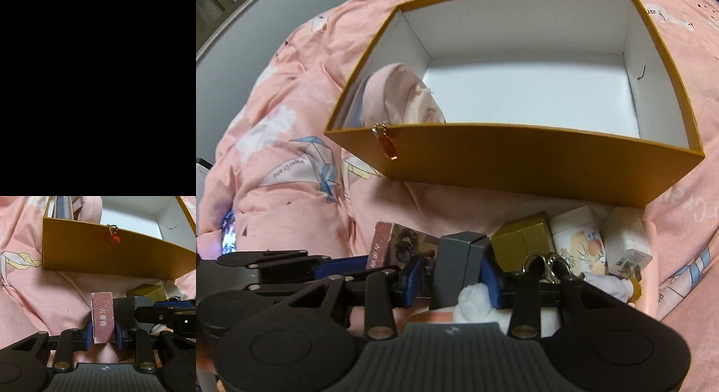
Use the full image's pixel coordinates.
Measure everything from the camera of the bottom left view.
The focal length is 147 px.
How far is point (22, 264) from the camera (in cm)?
19.8
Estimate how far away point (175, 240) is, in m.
0.30
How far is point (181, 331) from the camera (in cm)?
11.2
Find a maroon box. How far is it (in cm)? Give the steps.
Position in the image: (103, 318)
Opposite edges: (101, 292), (105, 343)
Apparent span = √((105 - 101)² + (343 - 292)²) = 51 px
Real span ≈ 4.8 cm
Depth = focal length × real span / apparent span = 147 × 4.8 / 51 = 13.8 cm
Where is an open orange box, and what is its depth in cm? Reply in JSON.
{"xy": [124, 256], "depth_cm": 19.7}
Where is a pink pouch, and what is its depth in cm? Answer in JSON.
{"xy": [88, 207], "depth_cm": 14.2}
